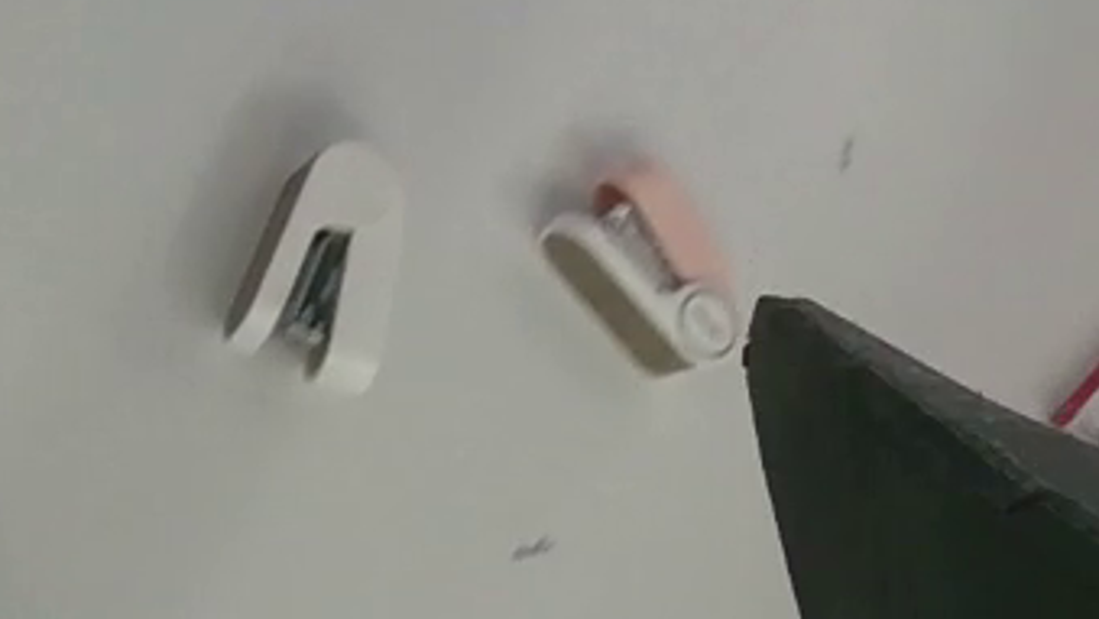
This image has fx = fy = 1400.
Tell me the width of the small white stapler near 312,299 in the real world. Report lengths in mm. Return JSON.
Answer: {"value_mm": 38}
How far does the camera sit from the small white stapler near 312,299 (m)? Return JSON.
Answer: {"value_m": 0.394}
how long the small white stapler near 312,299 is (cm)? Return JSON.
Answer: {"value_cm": 6.0}
